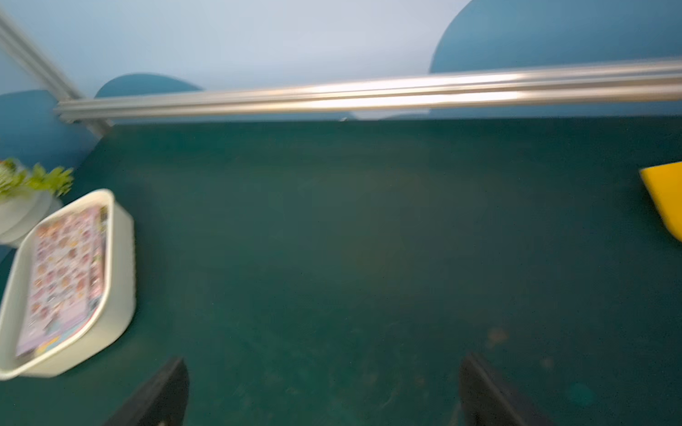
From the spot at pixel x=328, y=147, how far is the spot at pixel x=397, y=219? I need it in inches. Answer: ~7.1 inches
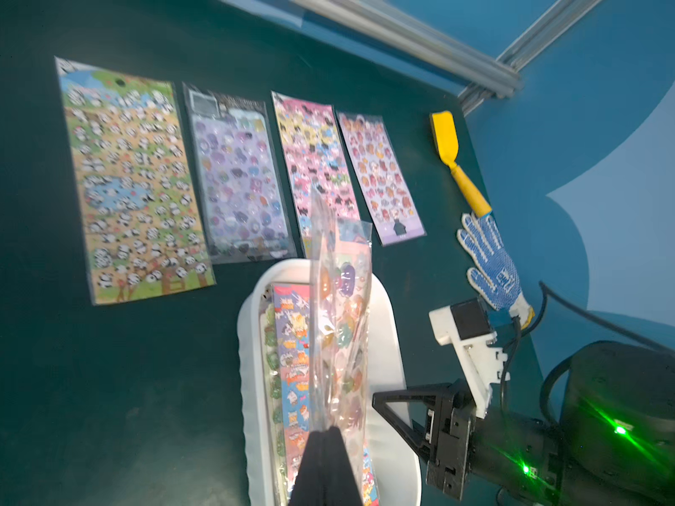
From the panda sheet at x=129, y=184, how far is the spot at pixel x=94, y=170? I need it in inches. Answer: ~1.1 inches
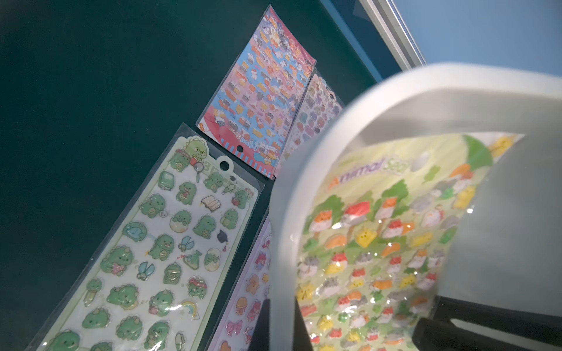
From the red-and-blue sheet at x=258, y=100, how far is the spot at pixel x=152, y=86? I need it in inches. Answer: ~4.3 inches
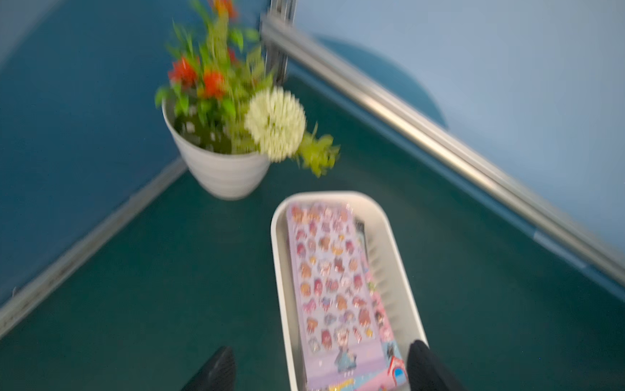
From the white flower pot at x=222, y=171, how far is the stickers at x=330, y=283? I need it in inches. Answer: ~6.7 inches
